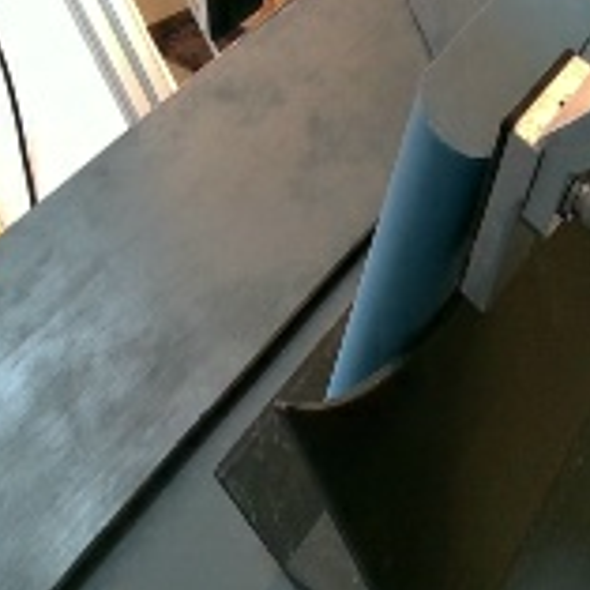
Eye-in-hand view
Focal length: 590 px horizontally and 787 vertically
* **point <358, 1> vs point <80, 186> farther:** point <358, 1>
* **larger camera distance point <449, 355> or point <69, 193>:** point <69, 193>
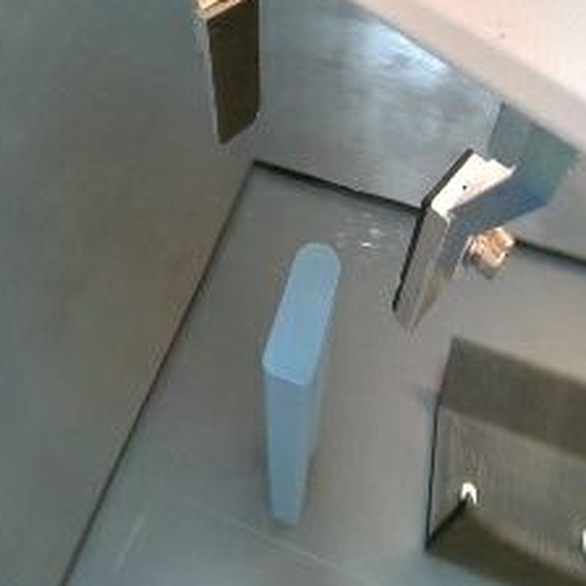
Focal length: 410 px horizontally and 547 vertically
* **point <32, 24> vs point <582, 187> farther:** point <582, 187>
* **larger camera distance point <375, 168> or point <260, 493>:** point <375, 168>
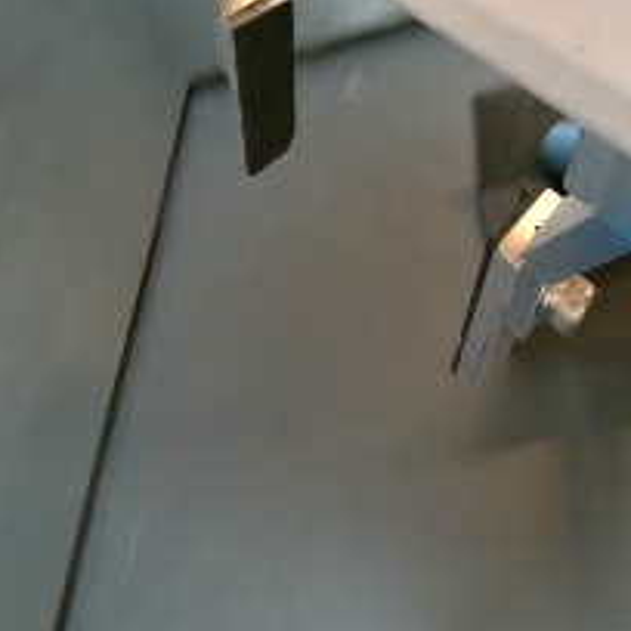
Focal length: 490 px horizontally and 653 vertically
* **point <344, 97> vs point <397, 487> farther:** point <344, 97>
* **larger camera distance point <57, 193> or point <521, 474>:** point <57, 193>
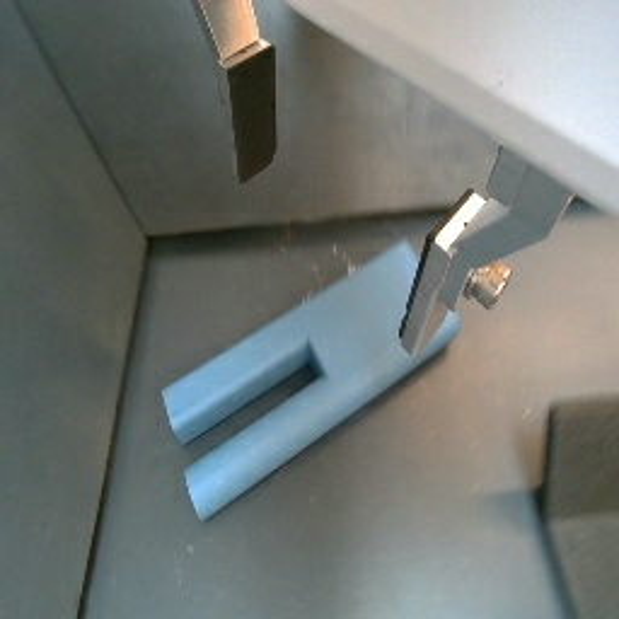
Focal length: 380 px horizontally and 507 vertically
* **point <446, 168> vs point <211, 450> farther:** point <446, 168>
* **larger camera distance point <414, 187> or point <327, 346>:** point <414, 187>
